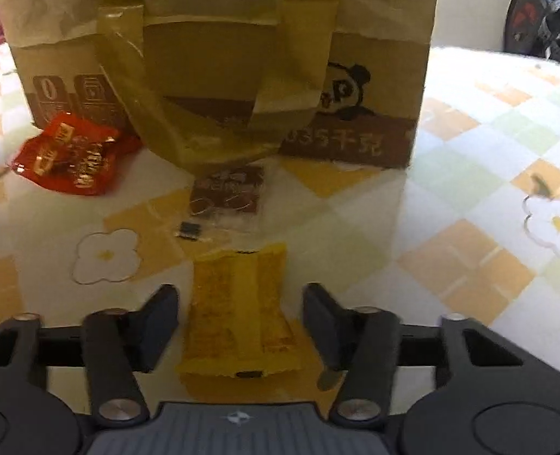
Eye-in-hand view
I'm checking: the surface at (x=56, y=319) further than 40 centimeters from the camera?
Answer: No
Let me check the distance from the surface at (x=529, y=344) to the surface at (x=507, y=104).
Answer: 24.4 centimeters
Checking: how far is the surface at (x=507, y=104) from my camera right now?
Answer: 31.2 centimeters
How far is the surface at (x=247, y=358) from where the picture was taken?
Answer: 13.1 centimeters
